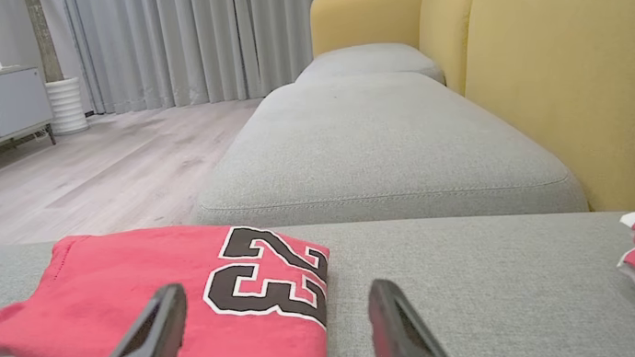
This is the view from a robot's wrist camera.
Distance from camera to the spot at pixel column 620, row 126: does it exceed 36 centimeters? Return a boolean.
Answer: True
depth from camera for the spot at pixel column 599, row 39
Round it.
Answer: 68 centimeters.
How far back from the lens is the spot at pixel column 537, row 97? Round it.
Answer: 89 centimeters.
